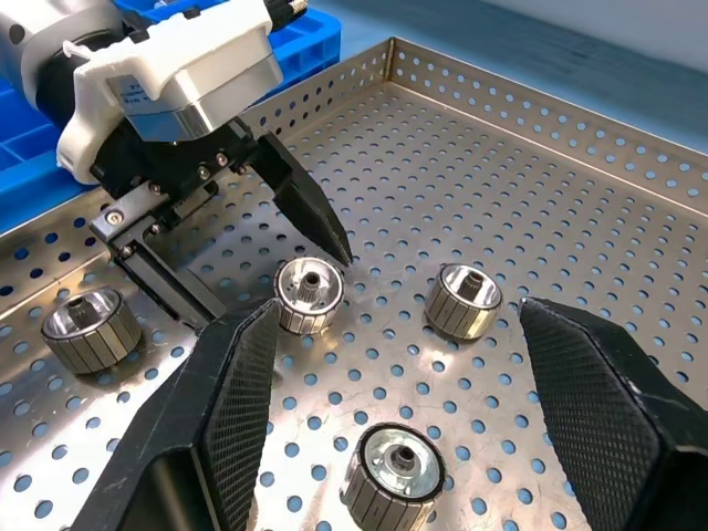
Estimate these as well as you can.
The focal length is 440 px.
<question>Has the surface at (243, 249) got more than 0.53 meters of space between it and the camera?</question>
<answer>No</answer>
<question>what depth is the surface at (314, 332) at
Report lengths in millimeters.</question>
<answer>226 millimeters</answer>
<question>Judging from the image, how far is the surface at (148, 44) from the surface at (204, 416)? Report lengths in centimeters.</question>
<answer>11.0 centimeters</answer>
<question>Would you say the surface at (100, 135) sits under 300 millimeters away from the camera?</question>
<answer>Yes</answer>
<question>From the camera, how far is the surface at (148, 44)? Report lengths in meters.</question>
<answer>0.122 meters</answer>
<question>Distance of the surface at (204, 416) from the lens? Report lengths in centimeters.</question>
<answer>6.2 centimeters</answer>
